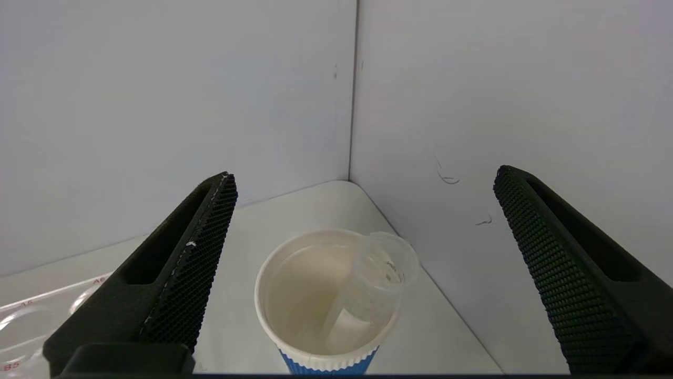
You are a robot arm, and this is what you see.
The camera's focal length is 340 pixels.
When you look at this photo, can you tell me which of the two, pixel x=173, y=279 or pixel x=405, y=50, is positioned farther away from the camera that took it? Use a full sentence. -> Ranking pixel x=173, y=279 and pixel x=405, y=50 by depth, the farther comes out as pixel x=405, y=50.
From where this photo was taken, how far away is pixel x=279, y=66, in cm? Roughly is fine. Tell me briefly. -> The photo places pixel x=279, y=66 at a depth of 27 cm.
How far is pixel x=173, y=279 from pixel x=359, y=57, in cm? Roughly is fine. Use a full sentence. -> A straight line from pixel x=173, y=279 to pixel x=359, y=57 would be 26 cm long.
is pixel x=524, y=150 nearer to camera compared to pixel x=513, y=339 -> Yes.
Which is closer: pixel x=150, y=86, pixel x=359, y=57? Use a full sentence. -> In this photo, of pixel x=150, y=86 and pixel x=359, y=57, the one closer to the camera is pixel x=150, y=86.
